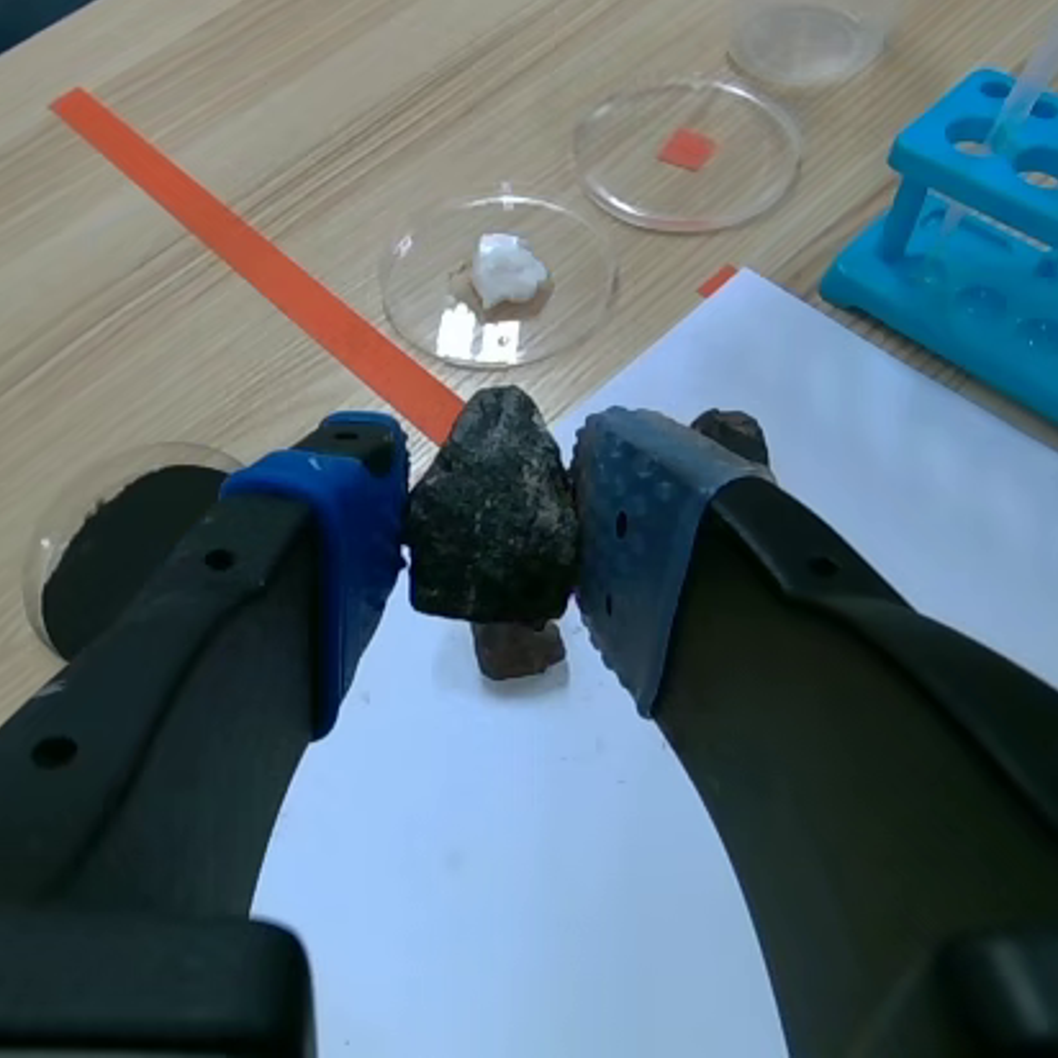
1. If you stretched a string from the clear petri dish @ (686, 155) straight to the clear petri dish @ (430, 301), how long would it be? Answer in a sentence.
The distance separating the clear petri dish @ (686, 155) and the clear petri dish @ (430, 301) is roughly 0.131 metres.
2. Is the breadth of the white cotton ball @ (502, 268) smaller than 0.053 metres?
yes
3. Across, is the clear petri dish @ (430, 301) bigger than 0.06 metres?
yes
